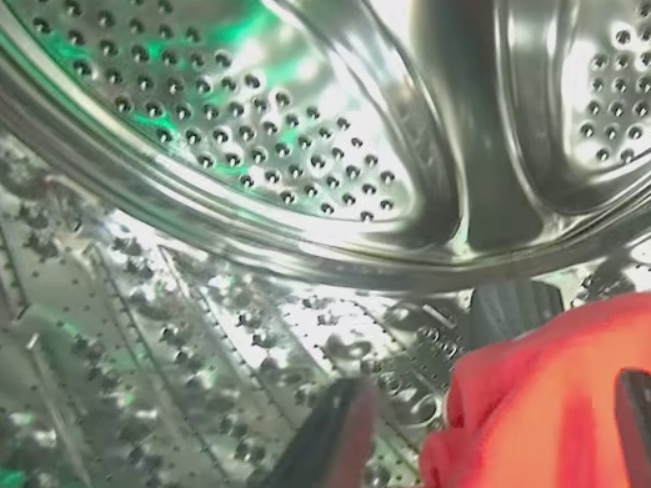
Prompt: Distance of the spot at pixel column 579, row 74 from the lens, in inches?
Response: About 14.2 inches

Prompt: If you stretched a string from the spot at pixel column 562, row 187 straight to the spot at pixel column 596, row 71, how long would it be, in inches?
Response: About 3.0 inches

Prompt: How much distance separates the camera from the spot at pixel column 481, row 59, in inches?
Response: About 14.2 inches

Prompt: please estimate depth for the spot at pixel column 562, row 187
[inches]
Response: About 15.3 inches

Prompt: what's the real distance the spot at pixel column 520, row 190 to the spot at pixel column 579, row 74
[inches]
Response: About 3.2 inches

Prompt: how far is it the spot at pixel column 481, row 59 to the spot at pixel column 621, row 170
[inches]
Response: About 4.5 inches

